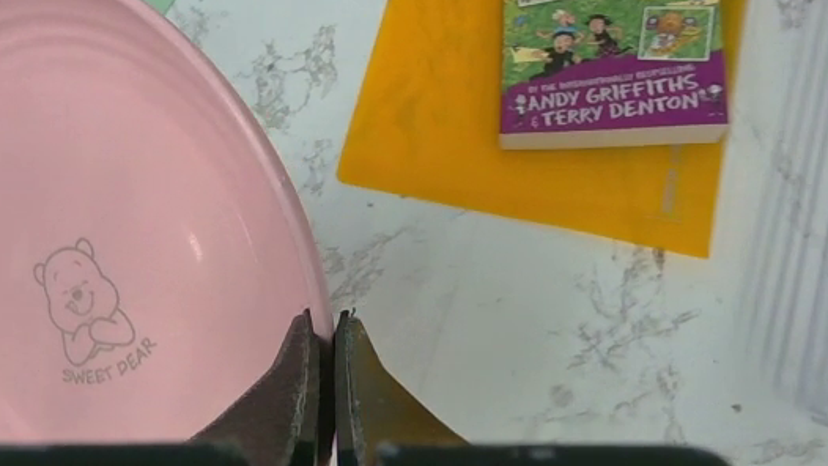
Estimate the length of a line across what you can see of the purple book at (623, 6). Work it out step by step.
Actual size ~ 12.8 cm
Endpoints: (504, 11), (717, 3)
Size in the image = sqrt((717 - 504)**2 + (11 - 3)**2) = 213 px
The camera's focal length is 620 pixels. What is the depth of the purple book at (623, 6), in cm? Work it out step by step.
Distance from the camera = focal length * actual size / size in the image = 620 * 12.8 / 213 = 37.3 cm
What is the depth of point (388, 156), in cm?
42.7
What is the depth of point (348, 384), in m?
0.100
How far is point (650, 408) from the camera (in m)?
0.358
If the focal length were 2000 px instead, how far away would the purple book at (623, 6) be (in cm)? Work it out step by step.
Distance from the camera = focal length * actual size / size in the image = 2000 * 12.8 / 213 = 120.2 cm
